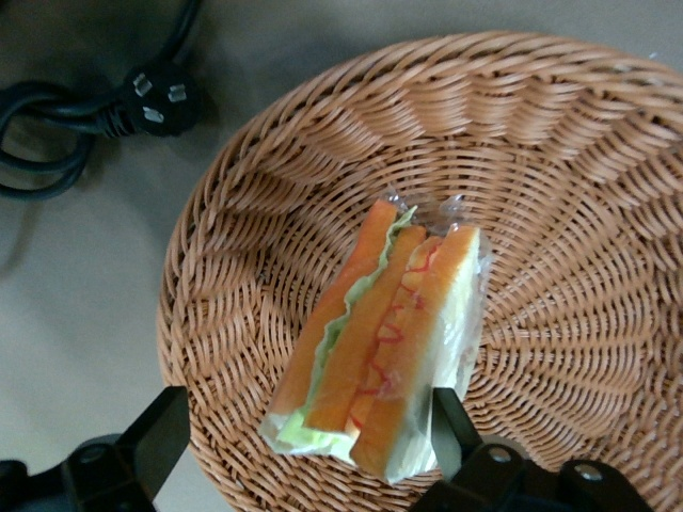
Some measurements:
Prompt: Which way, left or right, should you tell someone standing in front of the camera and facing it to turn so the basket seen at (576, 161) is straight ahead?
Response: Left

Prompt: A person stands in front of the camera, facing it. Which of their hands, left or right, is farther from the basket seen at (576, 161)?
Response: Right

